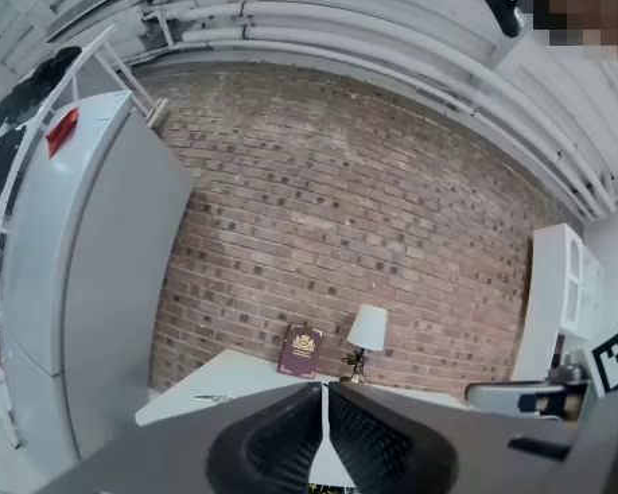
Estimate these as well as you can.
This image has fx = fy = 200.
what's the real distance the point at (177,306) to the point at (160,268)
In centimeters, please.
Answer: Approximately 21.1 cm.
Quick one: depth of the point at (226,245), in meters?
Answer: 0.952 m.
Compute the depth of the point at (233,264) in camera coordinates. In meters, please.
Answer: Maybe 0.935 m.
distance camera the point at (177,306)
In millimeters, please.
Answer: Around 888 mm.
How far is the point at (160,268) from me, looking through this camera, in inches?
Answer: About 32.0 in.
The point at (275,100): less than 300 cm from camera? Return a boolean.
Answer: True
